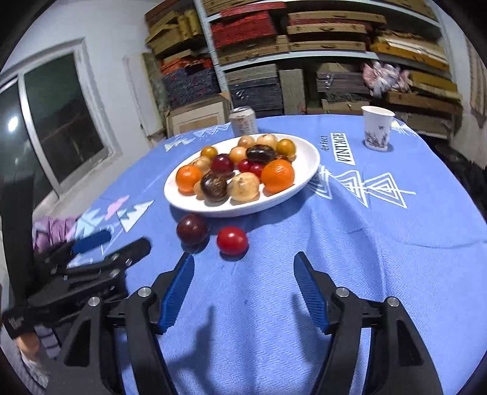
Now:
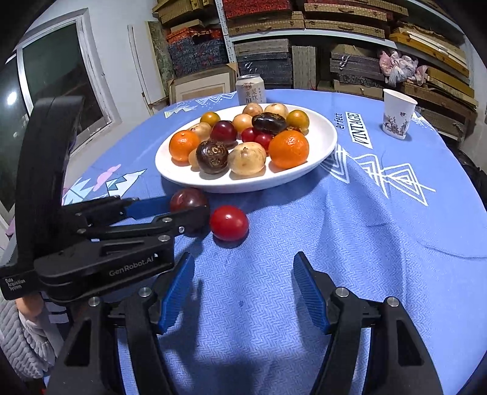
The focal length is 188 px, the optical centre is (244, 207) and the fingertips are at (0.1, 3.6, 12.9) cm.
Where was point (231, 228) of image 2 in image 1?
[234, 244]
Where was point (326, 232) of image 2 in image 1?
[313, 242]
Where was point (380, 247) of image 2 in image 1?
[360, 248]
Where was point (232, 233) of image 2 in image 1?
[235, 248]
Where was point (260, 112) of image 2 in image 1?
[252, 144]
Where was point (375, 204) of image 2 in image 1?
[353, 213]
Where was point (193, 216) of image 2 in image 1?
[201, 238]
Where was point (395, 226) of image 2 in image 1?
[371, 229]
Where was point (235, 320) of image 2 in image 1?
[241, 316]
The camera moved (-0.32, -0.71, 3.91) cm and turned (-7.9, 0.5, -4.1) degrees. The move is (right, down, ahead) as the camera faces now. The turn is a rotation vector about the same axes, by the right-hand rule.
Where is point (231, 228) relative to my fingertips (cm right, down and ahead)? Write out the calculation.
In image 1: (234, 244)
Lens distortion: small
Corrected for the turn = (234, 244) rotated by (7.9, -0.5, 4.1) degrees = (231, 217)
Disparity in y = 217 - 228 = -11 px
Pixels from centre = 217 - 207 = 10 px
Depth = (focal length * move down - pixels from centre * move ahead) / disparity = (188 * (-0.71) - 10 * 3.91) / (-11) = (-133.48 - 39.1) / (-11) = -172.58 / (-11) = 15.7 cm
Right of the camera = (x - centre x) * depth / focal length = (231 - 244) * 15.7 / 188 = -1.1 cm
Down from the camera = (y - centre y) * depth / focal length = (228 - 207) * 15.7 / 188 = 1.8 cm
Offset = (right, down, depth) - fingertips = (-1.1, 1.8, 15.7) - (0.1, 3.6, 12.9) = (-1.2, -1.8, 2.8) cm
Between the fingers? no
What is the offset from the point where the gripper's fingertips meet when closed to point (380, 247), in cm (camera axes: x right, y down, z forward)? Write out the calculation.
In image 1: (360, 248)
Lens distortion: too large to triangulate
Estimated depth: about 12.7 cm
Right of the camera: about 11.6 cm
Down from the camera: about 3.4 cm
Offset = (right, down, depth) - fingertips = (11.6, 3.4, 12.7) - (0.1, 3.6, 12.9) = (11.5, -0.2, -0.2) cm
Between the fingers? no
